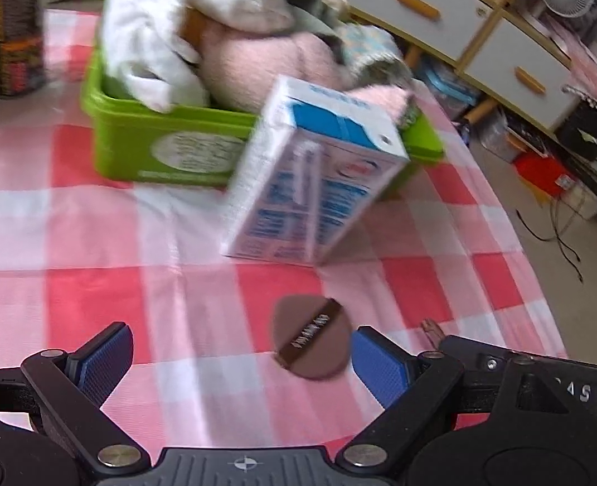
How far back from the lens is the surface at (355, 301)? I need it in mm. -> The camera is 266 mm from the surface at (355, 301).
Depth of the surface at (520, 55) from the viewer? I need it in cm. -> The surface at (520, 55) sits about 90.8 cm away.
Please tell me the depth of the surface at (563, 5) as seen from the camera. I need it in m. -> The depth is 0.853 m.
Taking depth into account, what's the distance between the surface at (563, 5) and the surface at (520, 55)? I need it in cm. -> That's roughly 24.1 cm.
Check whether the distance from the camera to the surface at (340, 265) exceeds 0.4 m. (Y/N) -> N.
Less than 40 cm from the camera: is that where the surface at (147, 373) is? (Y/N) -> Y.
